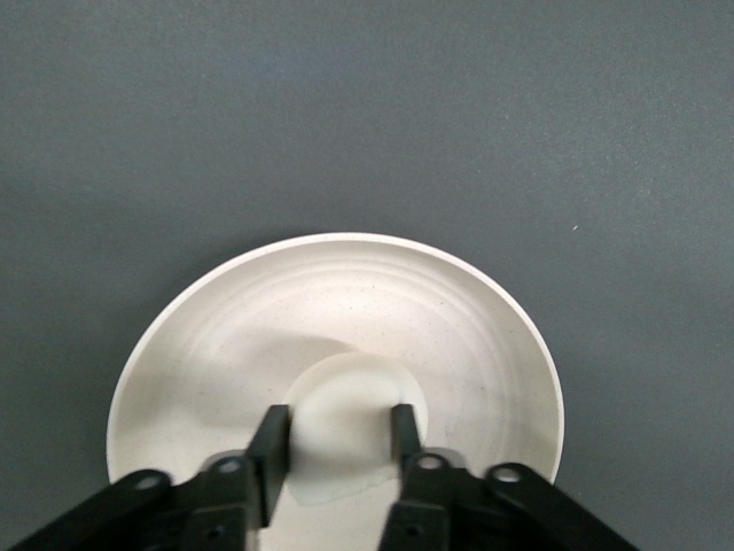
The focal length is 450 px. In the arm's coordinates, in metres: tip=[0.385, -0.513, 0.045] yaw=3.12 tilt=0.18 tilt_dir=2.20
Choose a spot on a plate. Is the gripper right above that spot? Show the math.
Plate: pixel (231, 333)
Spot straight below the gripper: (342, 448)
Offset right in the image ≈ -0.045 m
Offset up in the image ≈ 0.033 m
Image right, in the arm's axes = (cos(yaw), sin(yaw)) = (cos(3.12), sin(3.12)) = (-1.000, 0.022)
Image up, in the arm's axes = (-sin(yaw), cos(yaw)) = (-0.022, -1.000)
Move = offset right × image right + offset up × image up = -0.045 × (-1.000, 0.022) + 0.033 × (-0.022, -1.000) = (0.044, -0.034) m
Target = tip + move = (0.385, -0.513) + (0.044, -0.034) = (0.429, -0.547) m
Distance to move = √(0.044² + (-0.034)²) = 0.056 m
Lined up (within 0.02 m)? 0.056 ≥ 0.02, so no
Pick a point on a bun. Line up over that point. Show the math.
Bun: pixel (345, 402)
Spot straight below the gripper: (342, 448)
Offset right in the image ≈ 0.002 m
Offset up in the image ≈ 0.023 m
Image right, in the arm's axes = (cos(yaw), sin(yaw)) = (cos(3.12), sin(3.12)) = (-1.000, 0.022)
Image up, in the arm's axes = (-sin(yaw), cos(yaw)) = (-0.022, -1.000)
Move = offset right × image right + offset up × image up = 0.002 × (-1.000, 0.022) + 0.023 × (-0.022, -1.000) = (-0.003, -0.023) m
Target = tip + move = (0.385, -0.513) + (-0.003, -0.023) = (0.382, -0.536) m
Distance to move = √((-0.003)² + (-0.023)²) = 0.023 m
Already lined up (within 0.02 m)? 0.023 ≥ 0.02, so no
